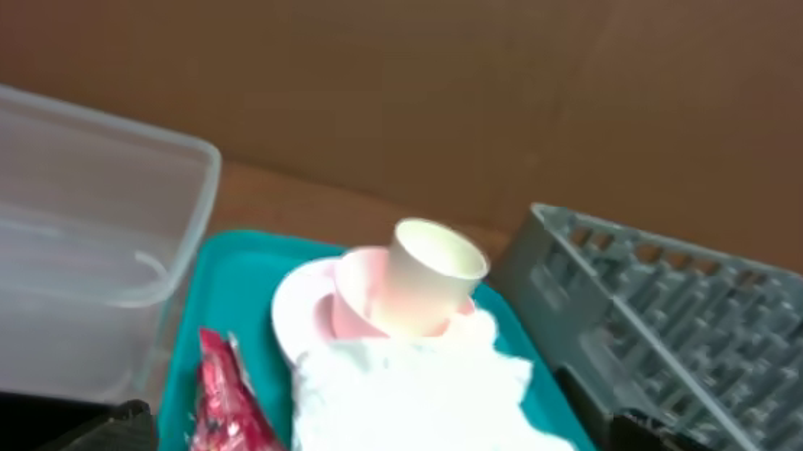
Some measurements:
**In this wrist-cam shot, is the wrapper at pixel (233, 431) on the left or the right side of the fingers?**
left

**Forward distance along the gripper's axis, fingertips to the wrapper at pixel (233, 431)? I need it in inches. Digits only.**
4.6

